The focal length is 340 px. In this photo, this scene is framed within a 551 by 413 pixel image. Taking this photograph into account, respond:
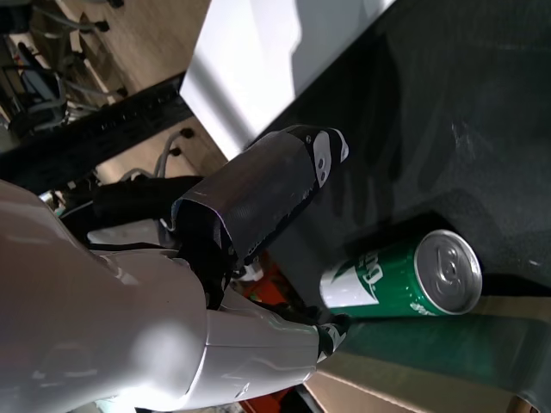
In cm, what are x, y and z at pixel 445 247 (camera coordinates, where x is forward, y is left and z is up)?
(21.4, -10.6, -2.5)

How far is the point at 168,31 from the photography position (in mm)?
1577

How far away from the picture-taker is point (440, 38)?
0.542ft

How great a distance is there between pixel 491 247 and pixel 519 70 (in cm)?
10.9

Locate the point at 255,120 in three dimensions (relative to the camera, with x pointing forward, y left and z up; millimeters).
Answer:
(309, 21, 80)

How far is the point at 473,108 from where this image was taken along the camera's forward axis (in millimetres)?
173

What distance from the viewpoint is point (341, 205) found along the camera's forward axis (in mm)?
294

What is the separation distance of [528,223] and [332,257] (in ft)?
0.63

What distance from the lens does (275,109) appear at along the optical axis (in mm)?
281

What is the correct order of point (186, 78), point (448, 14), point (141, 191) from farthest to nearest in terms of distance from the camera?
point (141, 191) → point (186, 78) → point (448, 14)

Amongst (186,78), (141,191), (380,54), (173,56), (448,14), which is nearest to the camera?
(448,14)

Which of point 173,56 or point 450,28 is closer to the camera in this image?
point 450,28

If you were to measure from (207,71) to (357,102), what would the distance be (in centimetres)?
16.4

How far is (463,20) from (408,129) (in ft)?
0.21

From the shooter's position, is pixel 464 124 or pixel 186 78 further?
pixel 186 78

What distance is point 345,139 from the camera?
0.809 ft

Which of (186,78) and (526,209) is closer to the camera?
(526,209)

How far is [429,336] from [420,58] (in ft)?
0.61

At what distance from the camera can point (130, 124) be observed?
0.35 metres

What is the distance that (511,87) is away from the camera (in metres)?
0.16

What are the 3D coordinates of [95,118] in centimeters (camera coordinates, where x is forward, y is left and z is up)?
(32.4, 17.7, 8.7)

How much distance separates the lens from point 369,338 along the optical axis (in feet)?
0.93

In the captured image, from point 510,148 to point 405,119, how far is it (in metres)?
0.06
